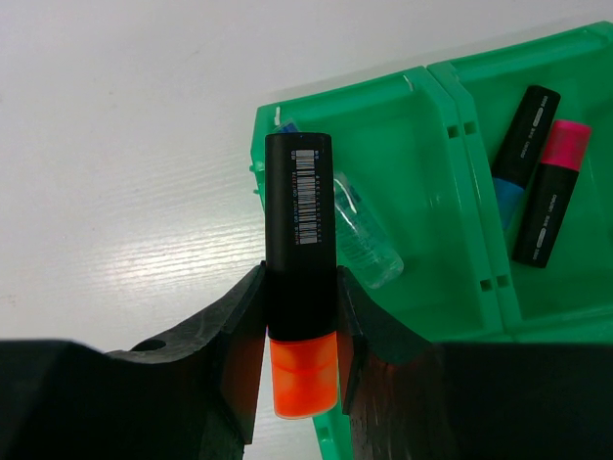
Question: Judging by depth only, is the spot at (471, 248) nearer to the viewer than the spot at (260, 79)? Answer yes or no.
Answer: Yes.

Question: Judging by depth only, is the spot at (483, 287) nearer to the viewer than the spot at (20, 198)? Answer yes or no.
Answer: Yes.

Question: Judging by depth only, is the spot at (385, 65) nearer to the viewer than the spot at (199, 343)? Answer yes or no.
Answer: No.

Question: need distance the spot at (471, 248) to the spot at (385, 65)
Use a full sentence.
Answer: The Euclidean distance from the spot at (471, 248) to the spot at (385, 65) measures 6.3 in.

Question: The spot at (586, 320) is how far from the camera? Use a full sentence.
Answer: The scene depth at the spot at (586, 320) is 8.1 in.

